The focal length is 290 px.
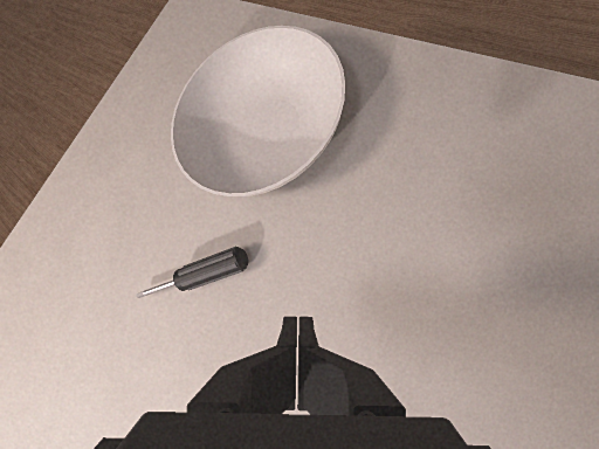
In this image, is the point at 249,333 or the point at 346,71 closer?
the point at 249,333

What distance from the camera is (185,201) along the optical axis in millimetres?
339

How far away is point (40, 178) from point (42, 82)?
0.724m

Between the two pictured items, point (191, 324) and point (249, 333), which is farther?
point (191, 324)

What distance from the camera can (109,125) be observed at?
420 mm

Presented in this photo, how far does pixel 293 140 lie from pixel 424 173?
0.136 m

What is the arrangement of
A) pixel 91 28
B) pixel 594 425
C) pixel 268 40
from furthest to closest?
pixel 91 28, pixel 268 40, pixel 594 425

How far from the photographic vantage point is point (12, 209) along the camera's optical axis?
157.8cm

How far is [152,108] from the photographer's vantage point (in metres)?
0.399

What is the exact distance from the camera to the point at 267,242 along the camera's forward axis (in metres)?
0.291

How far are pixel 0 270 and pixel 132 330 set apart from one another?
27.3 centimetres

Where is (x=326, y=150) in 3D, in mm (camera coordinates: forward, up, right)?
(296, 77, 28)

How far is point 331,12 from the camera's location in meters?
1.210

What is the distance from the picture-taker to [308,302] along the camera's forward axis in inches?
10.35

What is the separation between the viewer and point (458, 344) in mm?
219

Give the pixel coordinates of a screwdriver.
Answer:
(205, 271)

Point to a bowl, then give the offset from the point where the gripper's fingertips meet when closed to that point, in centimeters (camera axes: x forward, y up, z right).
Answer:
[257, 111], offset (19.1, 19.0, -4.7)

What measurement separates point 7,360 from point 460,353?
522 millimetres

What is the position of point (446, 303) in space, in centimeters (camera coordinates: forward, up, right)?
(22.8, -6.3, 11.7)
